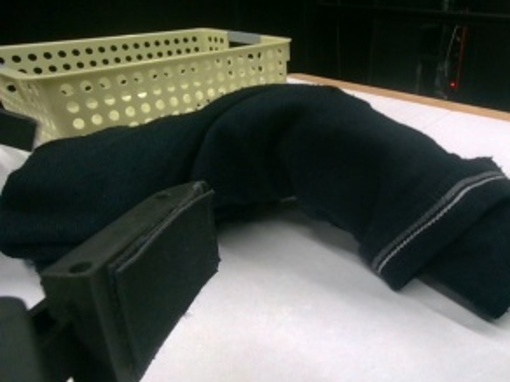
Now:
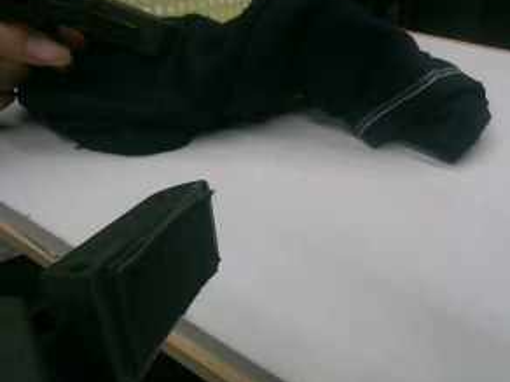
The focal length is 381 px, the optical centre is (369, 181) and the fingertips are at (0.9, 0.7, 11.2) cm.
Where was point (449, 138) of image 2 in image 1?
[490, 287]
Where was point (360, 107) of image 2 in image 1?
[371, 242]
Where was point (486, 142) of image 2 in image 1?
out of view
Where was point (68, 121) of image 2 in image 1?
[23, 250]
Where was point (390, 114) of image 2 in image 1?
[409, 247]
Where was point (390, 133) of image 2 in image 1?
[414, 271]
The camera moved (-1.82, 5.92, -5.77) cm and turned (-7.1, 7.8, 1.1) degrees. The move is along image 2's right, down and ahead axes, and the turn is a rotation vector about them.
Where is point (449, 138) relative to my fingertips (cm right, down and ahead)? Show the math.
In image 1: (490, 287)
Lens distortion: small
Corrected for the turn = (490, 287) rotated by (7.1, -7.8, -1.1) degrees = (434, 233)
Shift in y = 233 - 138 = 95 px
Pixels from centre = 233 - 181 = 52 px
Depth = (focal length × move down - pixels from centre × move ahead) / shift = (381 × 5.92 - 52 × (-5.77)) / 95 = (2255.52 - (-300.04)) / 95 = 2555.56 / 95 = 26.9 cm
Right of the camera = (x - centre x) × depth / focal length = (449 - 369) × 26.9 / 381 = 5.6 cm
Down from the camera = (y - centre y) × depth / focal length = (138 - 181) × 26.9 / 381 = -3.0 cm
From the fingertips = (right, down, depth) - fingertips = (5.6, -3.0, 26.9) - (0.9, 0.7, 11.2) = (4.7, -3.7, 15.7) cm
Is that point where the fingertips would close? no
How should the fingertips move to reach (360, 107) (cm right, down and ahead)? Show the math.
In image 1: (371, 242)
Lens distortion: small
Corrected for the turn = (371, 242) rotated by (7.1, -7.8, -1.1) degrees = (320, 195)
Shift in y = 195 - 107 = 88 px
Pixels from centre = 195 - 181 = 14 px
Depth = (focal length × move down - pixels from centre × move ahead) / shift = (381 × 5.92 - 14 × (-5.77)) / 88 = (2255.52 - (-80.78)) / 88 = 2336.3 / 88 = 26.5 cm
Right of the camera = (x - centre x) × depth / focal length = (360 - 369) × 26.5 / 381 = -0.6 cm
Down from the camera = (y - centre y) × depth / focal length = (107 - 181) × 26.5 / 381 = -5.1 cm
From the fingertips = (right, down, depth) - fingertips = (-0.6, -5.1, 26.5) - (0.9, 0.7, 11.2) = (-1.5, -5.8, 15.3) cm
Is that point where the fingertips would close? no
